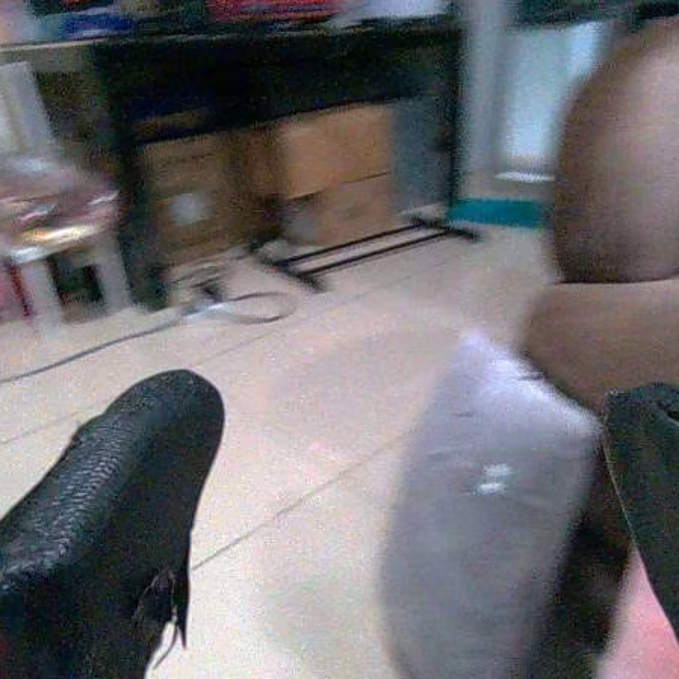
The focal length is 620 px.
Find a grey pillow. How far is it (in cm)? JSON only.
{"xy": [504, 449], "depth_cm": 58.0}
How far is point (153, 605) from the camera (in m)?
0.07
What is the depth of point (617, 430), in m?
0.10
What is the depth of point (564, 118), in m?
0.79
